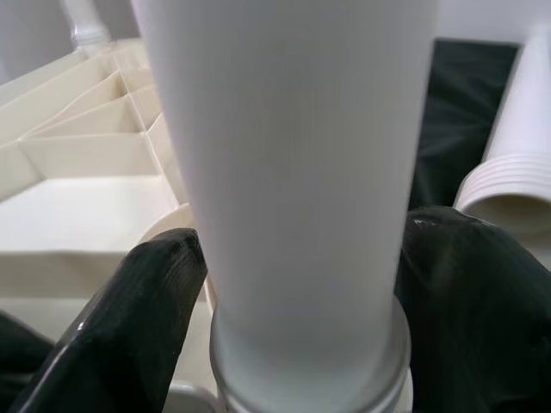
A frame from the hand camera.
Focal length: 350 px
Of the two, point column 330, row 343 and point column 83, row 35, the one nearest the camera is point column 330, row 343.
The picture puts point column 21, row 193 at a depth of 23.6 centimeters.
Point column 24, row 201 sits 22.7 centimeters from the camera.
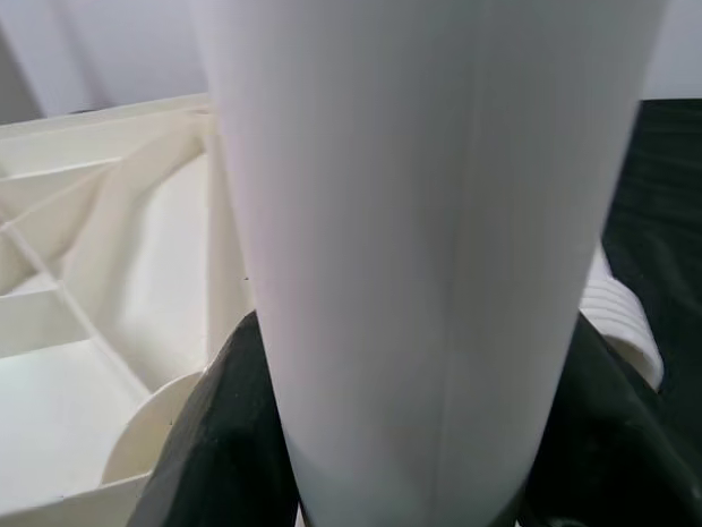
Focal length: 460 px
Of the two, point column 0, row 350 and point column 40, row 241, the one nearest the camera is point column 0, row 350.
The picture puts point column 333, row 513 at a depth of 6.1 centimeters.
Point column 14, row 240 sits 25.0 centimeters from the camera.
